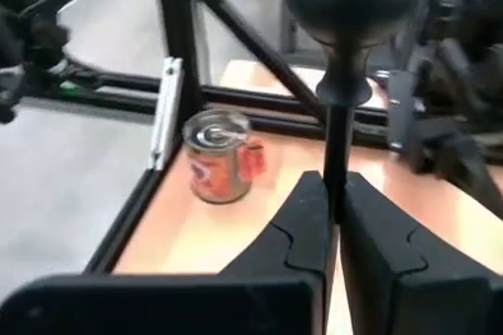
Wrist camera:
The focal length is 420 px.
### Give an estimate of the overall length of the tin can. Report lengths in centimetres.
From one end to the other, the tin can is roughly 11.2 cm.

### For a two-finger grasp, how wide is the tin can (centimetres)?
The tin can measures 6.1 cm across.

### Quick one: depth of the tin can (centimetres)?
The tin can appears at a camera distance of 47.9 cm.

